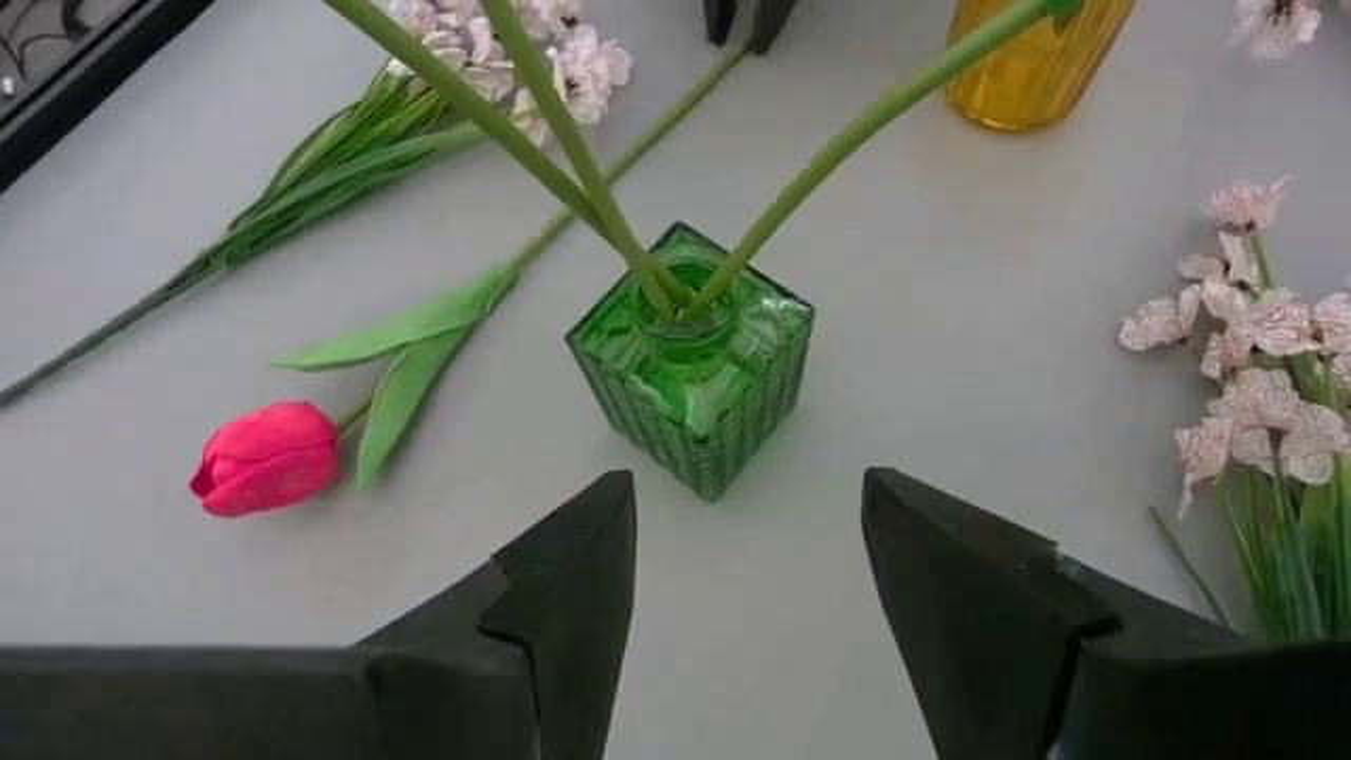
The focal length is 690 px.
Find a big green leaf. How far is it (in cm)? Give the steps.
Location: (452, 313)
Edge pixels: (310, 370), (512, 283)
Size in pixels = sqrt((512 - 310)^2 + (370 - 283)^2) = 220 px
Real size ≈ 8.3 cm
Depth = focal length * real size / size in pixels = 690 * 8.3 / 220 = 26.0 cm
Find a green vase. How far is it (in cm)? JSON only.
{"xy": [697, 383], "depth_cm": 18.6}
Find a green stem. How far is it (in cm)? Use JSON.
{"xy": [617, 220], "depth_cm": 15.4}
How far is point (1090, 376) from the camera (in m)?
0.251
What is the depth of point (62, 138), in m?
0.333
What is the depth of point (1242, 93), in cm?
29.4
